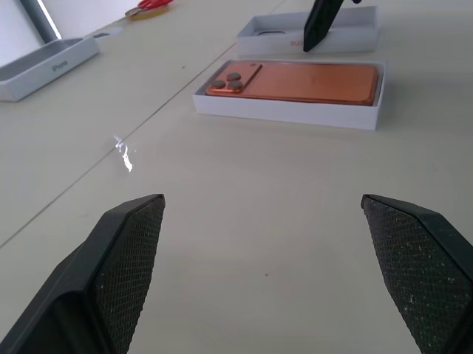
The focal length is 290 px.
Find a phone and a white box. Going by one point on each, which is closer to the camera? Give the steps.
Phone: at (342, 84), depth: about 26.3 cm
White box: at (360, 117), depth: about 23.7 cm
Depths: 23.7 < 26.3
Closer: white box
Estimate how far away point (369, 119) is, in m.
0.235
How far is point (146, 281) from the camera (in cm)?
8.4
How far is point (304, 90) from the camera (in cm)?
26.7
